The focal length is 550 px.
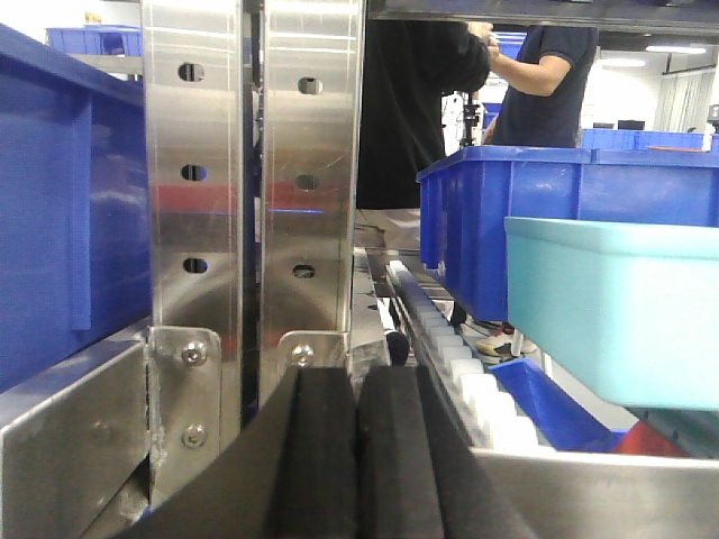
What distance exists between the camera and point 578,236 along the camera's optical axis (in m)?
0.344

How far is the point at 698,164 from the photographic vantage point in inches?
20.50

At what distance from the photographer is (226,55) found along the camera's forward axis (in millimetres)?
258

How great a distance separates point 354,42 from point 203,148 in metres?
0.089

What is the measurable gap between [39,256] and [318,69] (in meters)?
0.186

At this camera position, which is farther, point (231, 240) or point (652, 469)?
point (231, 240)

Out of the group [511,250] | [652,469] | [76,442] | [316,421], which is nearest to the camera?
[316,421]

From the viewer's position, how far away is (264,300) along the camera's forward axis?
0.948ft

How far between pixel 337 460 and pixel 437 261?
70.0 cm

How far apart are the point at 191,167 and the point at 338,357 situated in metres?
0.150

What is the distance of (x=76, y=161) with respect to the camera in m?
0.329

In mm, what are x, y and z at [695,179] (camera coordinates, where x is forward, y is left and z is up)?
(523, -327, 62)

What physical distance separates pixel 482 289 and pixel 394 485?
0.476 meters

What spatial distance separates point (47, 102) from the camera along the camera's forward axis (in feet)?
0.972

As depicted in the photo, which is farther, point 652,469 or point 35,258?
point 35,258

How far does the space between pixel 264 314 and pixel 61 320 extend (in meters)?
0.131

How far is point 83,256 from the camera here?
0.336 metres

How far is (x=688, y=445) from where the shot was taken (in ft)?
1.155

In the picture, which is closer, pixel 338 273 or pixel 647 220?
pixel 338 273

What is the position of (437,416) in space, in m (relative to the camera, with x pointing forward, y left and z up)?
(0.097, -0.016, -0.030)

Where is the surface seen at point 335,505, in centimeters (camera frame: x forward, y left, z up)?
(7.7, 0.2, -3.6)

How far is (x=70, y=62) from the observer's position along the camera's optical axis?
0.303 meters

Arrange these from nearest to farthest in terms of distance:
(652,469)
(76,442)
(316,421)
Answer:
(316,421)
(652,469)
(76,442)
